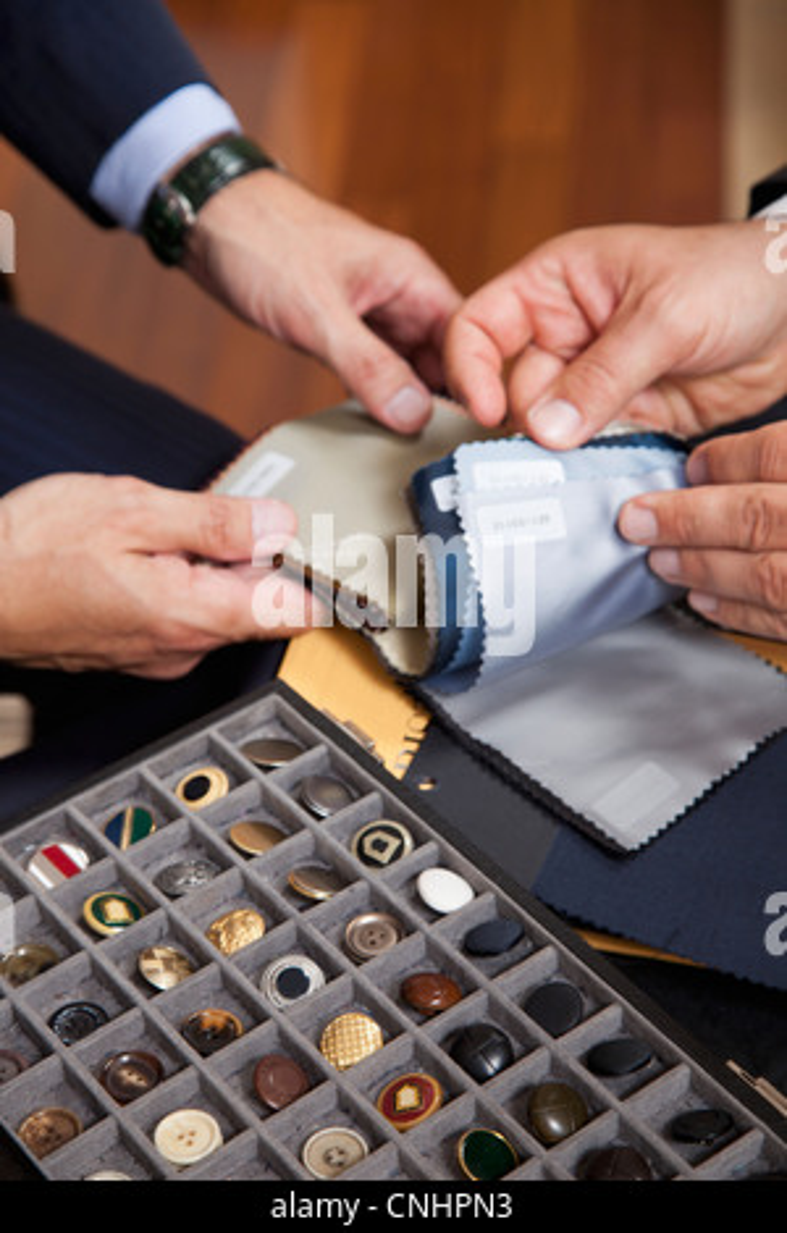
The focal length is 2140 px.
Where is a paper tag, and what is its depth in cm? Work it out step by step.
Position in the image: (523, 520)
Edge pixels: (476, 523), (565, 520)
Span in the image = sqrt((565 - 476)^2 + (523 - 520)^2) = 89 px
Physical span ≈ 3.4 cm
Distance = focal length * physical span / span in the image = 2140 * 3.4 / 89 = 81.8 cm
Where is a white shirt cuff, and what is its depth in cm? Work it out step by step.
Position in the image: (158, 150)
Edge pixels: (100, 205), (216, 93)
Span in the image = sqrt((216 - 100)^2 + (205 - 93)^2) = 161 px
Physical span ≈ 7.7 cm
Distance = focal length * physical span / span in the image = 2140 * 7.7 / 161 = 102.3 cm
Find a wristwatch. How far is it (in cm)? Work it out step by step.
Position in the image: (198, 192)
Edge pixels: (148, 242), (250, 140)
Span in the image = sqrt((250 - 148)^2 + (242 - 140)^2) = 144 px
Physical span ≈ 6.9 cm
Distance = focal length * physical span / span in the image = 2140 * 6.9 / 144 = 102.5 cm
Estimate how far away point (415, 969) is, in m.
0.724
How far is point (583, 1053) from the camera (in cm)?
69.9
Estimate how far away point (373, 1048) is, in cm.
70.1
